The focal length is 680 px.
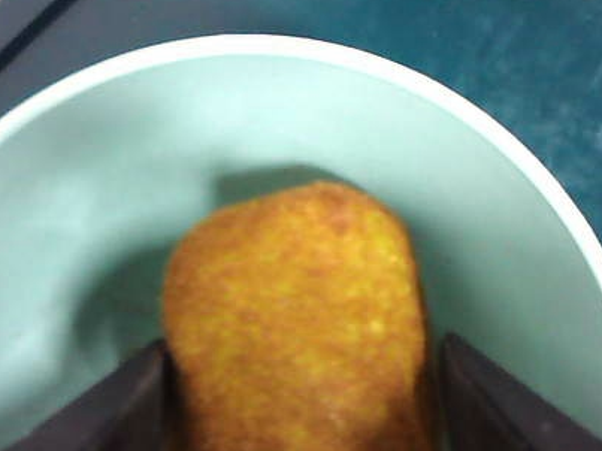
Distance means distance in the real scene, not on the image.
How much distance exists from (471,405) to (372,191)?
5.2 cm

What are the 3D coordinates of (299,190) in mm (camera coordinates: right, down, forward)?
(0, -6, 124)

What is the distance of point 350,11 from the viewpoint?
17.5 cm

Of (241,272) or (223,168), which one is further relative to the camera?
(223,168)

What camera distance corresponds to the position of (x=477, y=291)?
0.133 meters

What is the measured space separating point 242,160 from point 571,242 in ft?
0.221

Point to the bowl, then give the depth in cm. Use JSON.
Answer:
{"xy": [14, 284], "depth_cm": 13.4}

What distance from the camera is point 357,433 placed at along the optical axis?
10.9 centimetres

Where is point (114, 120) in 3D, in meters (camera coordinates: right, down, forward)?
(-0.034, -0.019, 0.123)

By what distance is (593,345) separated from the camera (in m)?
0.111

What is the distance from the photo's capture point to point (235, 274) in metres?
0.114

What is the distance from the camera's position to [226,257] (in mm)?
117

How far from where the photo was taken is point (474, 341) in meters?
0.136

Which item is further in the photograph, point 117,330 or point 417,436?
point 117,330

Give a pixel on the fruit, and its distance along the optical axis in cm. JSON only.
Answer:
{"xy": [296, 357], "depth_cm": 10.9}

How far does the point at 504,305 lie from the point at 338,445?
4.2cm

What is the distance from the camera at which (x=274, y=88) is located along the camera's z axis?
0.122 metres

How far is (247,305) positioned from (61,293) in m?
0.055

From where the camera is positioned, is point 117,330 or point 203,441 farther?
point 117,330
